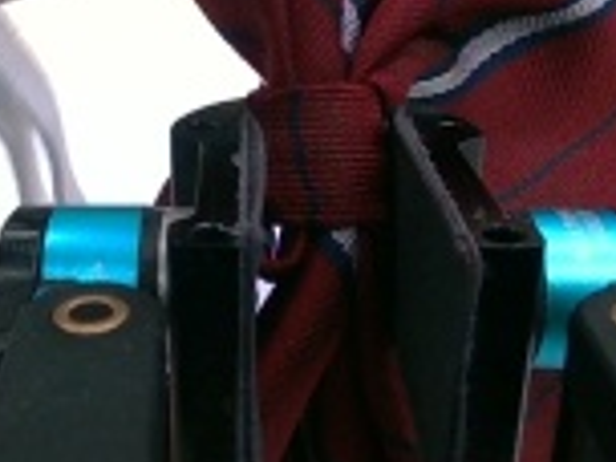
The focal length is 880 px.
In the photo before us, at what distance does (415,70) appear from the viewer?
10.0 cm

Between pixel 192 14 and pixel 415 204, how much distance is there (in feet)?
0.786

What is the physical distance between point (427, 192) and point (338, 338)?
0.024 meters

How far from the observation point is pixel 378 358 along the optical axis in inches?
3.94

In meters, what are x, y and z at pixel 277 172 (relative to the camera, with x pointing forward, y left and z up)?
(0.099, 0.004, 0.007)

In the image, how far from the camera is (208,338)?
78 millimetres

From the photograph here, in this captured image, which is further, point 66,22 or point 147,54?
point 66,22

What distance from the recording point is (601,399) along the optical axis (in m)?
0.068

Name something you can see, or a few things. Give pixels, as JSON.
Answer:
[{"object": "dark red striped bow tie", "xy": [431, 14]}]

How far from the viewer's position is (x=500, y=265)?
0.075 metres

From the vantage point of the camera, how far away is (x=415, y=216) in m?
0.090

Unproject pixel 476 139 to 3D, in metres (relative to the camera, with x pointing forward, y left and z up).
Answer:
(0.092, -0.017, 0.010)

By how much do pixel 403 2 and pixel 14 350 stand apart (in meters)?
0.058

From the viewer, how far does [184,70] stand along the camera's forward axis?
0.283 metres

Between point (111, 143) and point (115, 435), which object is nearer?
point (115, 435)

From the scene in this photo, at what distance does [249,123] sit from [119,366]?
0.130ft

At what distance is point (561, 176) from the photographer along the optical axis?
110mm

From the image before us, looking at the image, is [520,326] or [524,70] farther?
[524,70]
